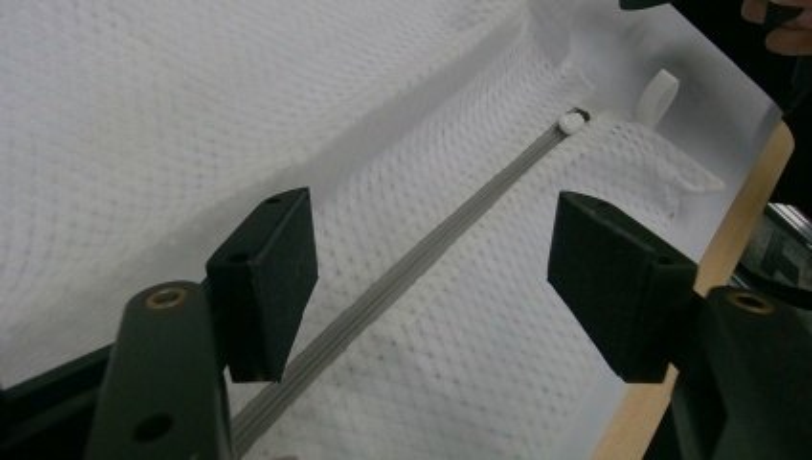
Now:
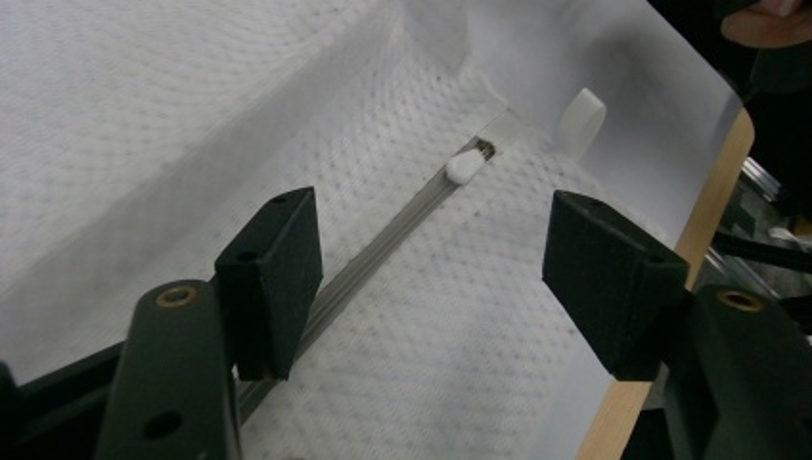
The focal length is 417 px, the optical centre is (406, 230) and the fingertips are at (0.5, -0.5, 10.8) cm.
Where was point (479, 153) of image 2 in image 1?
[580, 116]
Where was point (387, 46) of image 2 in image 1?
[516, 41]
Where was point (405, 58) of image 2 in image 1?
[525, 50]
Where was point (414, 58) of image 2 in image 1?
[532, 50]
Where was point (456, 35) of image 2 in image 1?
[563, 35]
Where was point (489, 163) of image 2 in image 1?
[587, 125]
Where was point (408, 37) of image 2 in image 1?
[530, 35]
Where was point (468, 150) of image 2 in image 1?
[571, 113]
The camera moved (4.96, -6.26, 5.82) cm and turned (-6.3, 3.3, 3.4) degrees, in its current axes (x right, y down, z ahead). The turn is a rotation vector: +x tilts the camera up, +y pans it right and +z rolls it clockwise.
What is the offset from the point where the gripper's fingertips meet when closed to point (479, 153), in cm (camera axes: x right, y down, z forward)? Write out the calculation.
Match in image 1: (580, 116)
Lens distortion: small
With the camera's turn undone = (580, 116) rotated by (6.3, -3.3, -3.4) degrees = (550, 58)
Parallax in y = 58 - 153 = -95 px
Pixels from centre = 58 - 230 = -172 px
Depth = (focal length * move down - pixels from centre * move ahead) / parallax = (417 * (-6.26) - (-172) * 5.82) / (-95) = (-2610.42 - (-1001.04)) / (-95) = -1609.38 / (-95) = 16.9 cm
Right of the camera = (x - centre x) * depth / focal length = (479 - 406) * 16.9 / 417 = 3.0 cm
Down from the camera = (y - centre y) * depth / focal length = (153 - 230) * 16.9 / 417 = -3.1 cm
Offset = (right, down, depth) - fingertips = (3.0, -3.1, 16.9) - (0.5, -0.5, 10.8) = (2.5, -2.6, 6.1) cm
Between the fingers? no
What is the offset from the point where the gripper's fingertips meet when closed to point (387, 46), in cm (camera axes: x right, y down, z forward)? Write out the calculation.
Match in image 1: (516, 41)
Lens distortion: small
With the camera's turn undone = (516, 41) rotated by (6.3, -3.3, -3.4) degrees = (483, -20)
Parallax in x = 483 - 387 = 96 px
Pixels from centre = 483 - 406 = 77 px
Depth = (focal length * move right - pixels from centre * move ahead) / parallax = (417 * 4.96 - 77 * 5.82) / 96 = (2068.32 - 448.14) / 96 = 1620.18 / 96 = 16.9 cm
Right of the camera = (x - centre x) * depth / focal length = (387 - 406) * 16.9 / 417 = -0.8 cm
Down from the camera = (y - centre y) * depth / focal length = (46 - 230) * 16.9 / 417 = -7.5 cm
Offset = (right, down, depth) - fingertips = (-0.8, -7.5, 16.9) - (0.5, -0.5, 10.8) = (-1.3, -7.0, 6.1) cm
Between the fingers? no
